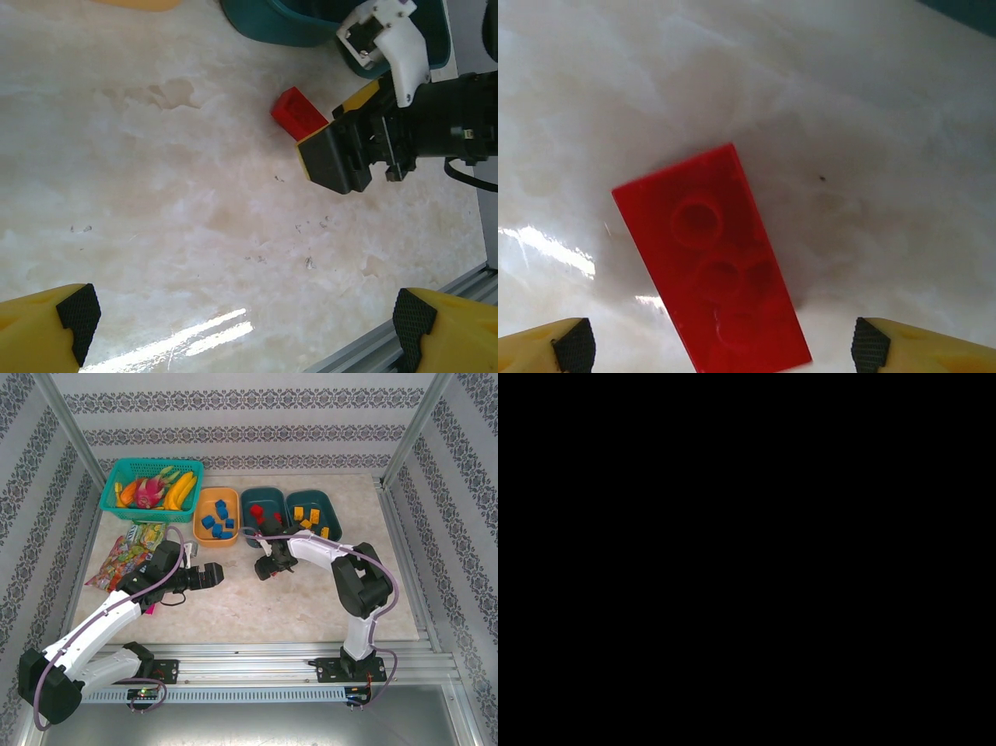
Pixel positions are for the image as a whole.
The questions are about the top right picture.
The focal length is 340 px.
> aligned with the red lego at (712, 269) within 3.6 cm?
Yes
